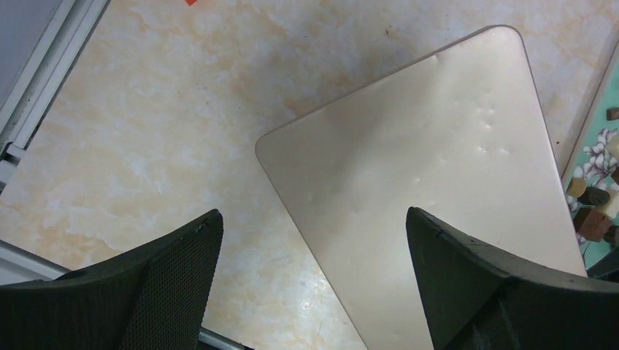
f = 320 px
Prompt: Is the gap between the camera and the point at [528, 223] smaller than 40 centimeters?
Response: yes

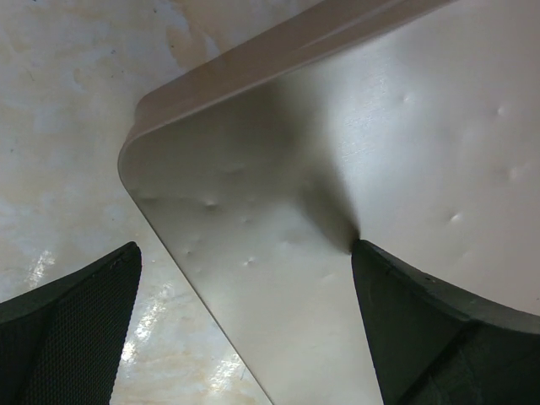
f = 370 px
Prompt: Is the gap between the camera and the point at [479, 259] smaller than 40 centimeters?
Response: yes

